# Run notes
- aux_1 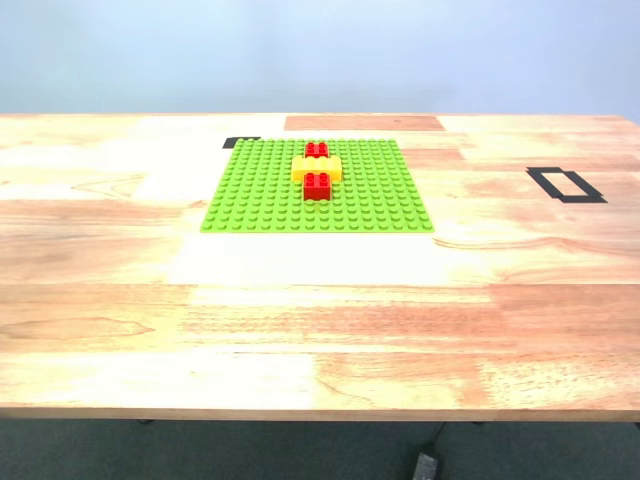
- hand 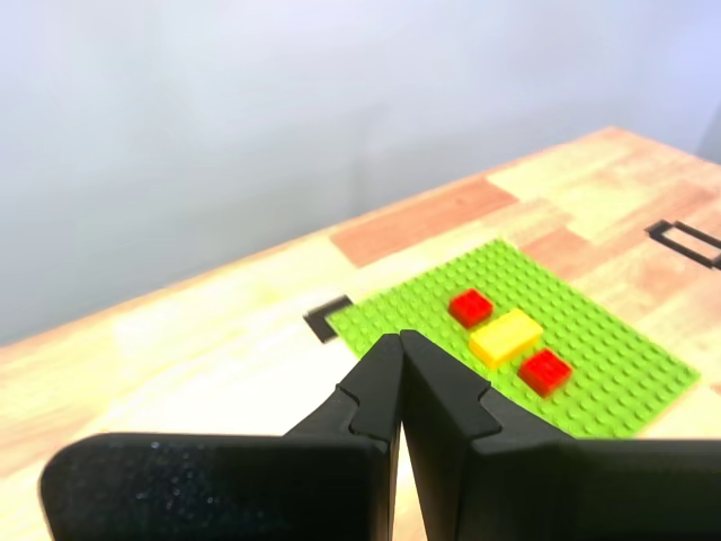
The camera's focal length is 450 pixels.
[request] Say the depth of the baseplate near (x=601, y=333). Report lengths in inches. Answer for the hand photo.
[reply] 17.5
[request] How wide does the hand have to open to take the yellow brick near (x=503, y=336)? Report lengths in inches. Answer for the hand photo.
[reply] 1.6
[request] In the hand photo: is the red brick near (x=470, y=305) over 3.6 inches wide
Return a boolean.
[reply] False
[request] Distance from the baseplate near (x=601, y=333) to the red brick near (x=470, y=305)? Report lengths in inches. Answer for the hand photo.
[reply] 5.4
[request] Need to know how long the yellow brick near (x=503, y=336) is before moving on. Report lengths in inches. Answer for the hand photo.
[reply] 2.7
